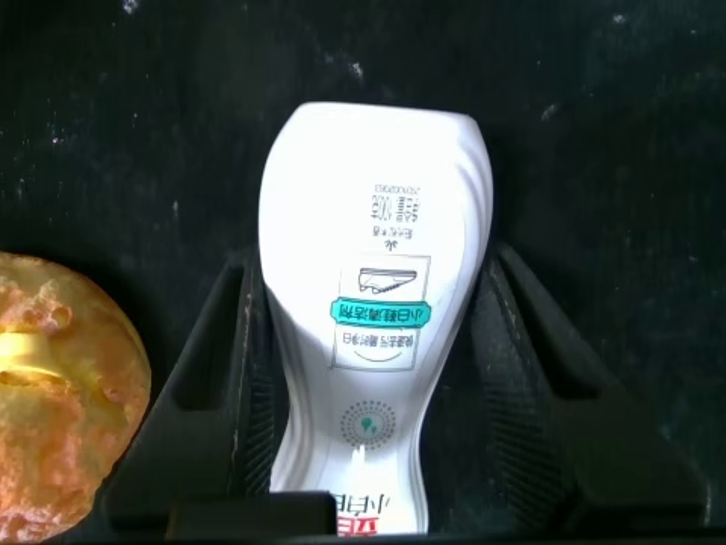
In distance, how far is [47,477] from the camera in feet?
0.332

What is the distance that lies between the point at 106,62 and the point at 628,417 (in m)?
0.133

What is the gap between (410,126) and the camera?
99 mm

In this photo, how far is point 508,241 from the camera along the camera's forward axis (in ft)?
0.402

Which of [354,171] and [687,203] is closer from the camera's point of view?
[354,171]

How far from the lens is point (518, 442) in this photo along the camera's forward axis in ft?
0.294

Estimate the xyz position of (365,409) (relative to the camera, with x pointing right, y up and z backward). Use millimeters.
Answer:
(0, -31, -112)

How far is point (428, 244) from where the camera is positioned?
10.0 centimetres

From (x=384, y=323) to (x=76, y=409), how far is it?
0.073 m

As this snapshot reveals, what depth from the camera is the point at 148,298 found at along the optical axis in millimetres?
132

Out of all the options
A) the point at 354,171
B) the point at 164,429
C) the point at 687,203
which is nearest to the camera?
the point at 164,429

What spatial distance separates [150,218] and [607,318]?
12.0cm

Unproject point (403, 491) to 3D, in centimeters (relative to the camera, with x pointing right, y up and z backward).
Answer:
(1.0, -5.3, -12.0)

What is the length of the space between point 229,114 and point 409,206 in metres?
0.053

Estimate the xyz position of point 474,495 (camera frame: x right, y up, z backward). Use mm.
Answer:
(32, -64, -143)

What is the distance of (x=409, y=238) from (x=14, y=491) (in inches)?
3.82

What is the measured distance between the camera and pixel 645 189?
0.118 metres

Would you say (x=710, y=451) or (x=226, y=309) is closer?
(x=226, y=309)

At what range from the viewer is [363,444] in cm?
11.5

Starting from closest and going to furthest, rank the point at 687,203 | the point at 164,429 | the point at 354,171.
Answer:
1. the point at 164,429
2. the point at 354,171
3. the point at 687,203

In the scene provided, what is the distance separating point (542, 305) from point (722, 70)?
6.7 cm

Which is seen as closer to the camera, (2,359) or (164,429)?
(164,429)

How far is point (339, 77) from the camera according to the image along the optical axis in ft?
0.373
